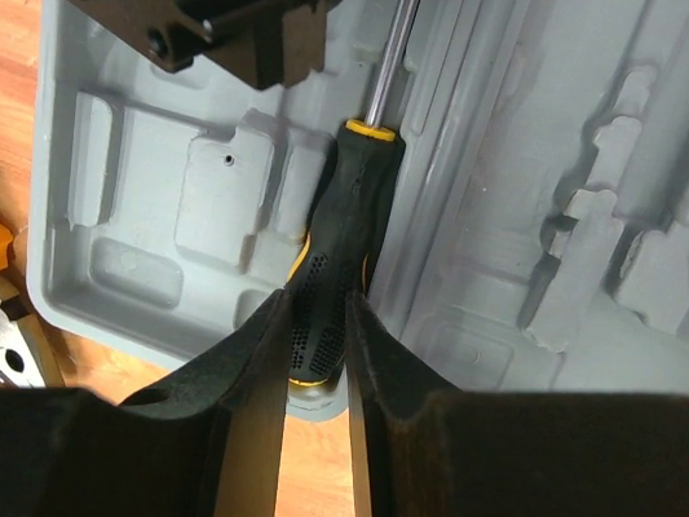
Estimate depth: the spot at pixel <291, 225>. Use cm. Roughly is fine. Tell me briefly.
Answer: Its depth is about 15 centimetres.
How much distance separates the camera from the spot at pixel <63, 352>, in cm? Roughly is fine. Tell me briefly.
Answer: It's about 21 centimetres away.
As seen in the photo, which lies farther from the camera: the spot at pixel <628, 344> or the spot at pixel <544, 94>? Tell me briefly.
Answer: The spot at pixel <628, 344> sits farther back.
